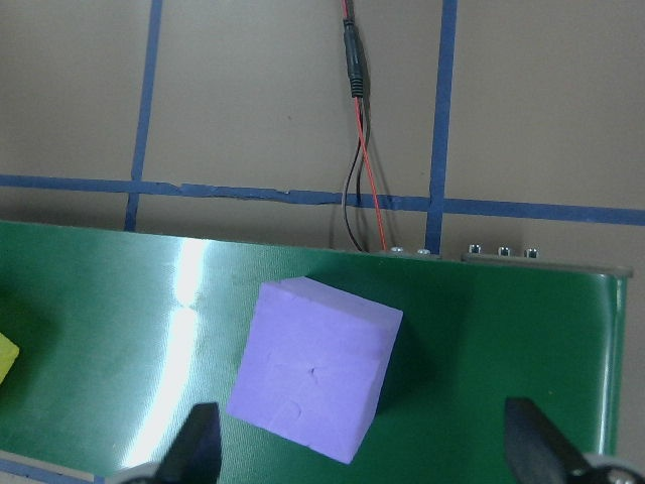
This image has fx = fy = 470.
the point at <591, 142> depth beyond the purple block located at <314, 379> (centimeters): 10
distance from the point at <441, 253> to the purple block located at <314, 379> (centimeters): 15
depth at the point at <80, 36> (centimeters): 40
